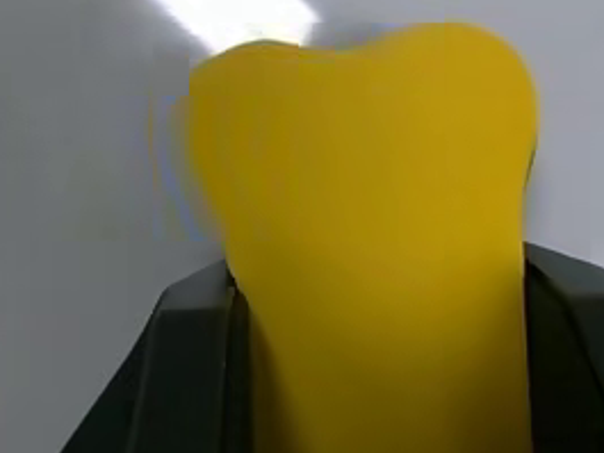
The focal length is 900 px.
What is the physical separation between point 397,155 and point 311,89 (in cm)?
1.1

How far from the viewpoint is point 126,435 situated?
0.068m

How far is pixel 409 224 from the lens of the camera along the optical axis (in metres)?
0.088

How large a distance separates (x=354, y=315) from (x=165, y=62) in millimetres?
42

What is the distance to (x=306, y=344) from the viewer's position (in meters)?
0.086

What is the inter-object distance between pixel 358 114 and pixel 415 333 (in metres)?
0.023

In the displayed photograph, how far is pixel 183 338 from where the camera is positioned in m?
0.077

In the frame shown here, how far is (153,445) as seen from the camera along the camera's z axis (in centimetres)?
6.6

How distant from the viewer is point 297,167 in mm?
90

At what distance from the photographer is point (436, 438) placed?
0.276 ft

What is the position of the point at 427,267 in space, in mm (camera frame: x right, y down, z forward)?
(12, 4, 87)

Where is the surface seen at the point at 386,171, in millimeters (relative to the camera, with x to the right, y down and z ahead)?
(8, -5, 90)

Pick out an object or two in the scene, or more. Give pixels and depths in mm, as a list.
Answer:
- eraser (379, 340): 86 mm

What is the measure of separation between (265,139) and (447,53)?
22 mm

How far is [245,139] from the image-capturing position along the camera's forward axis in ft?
0.297
